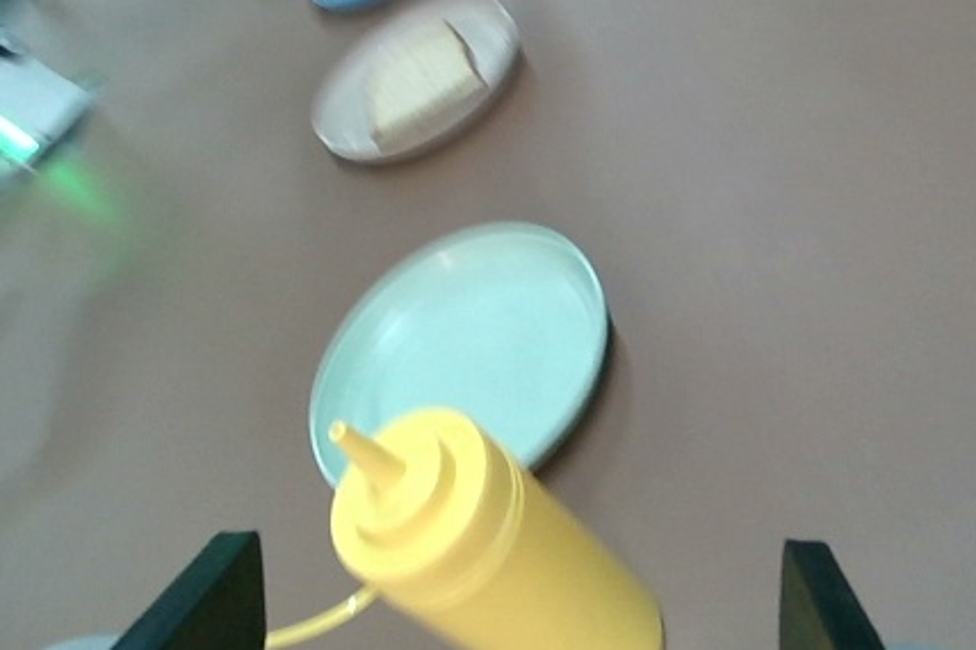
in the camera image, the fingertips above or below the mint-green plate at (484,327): below
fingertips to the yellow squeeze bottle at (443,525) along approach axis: 11 cm
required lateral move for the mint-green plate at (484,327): left
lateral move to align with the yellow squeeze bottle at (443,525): 3 cm to the left
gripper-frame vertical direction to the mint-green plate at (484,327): down
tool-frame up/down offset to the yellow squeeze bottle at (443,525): 4 cm down
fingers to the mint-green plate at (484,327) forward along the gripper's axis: 39 cm
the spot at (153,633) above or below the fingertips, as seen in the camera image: below
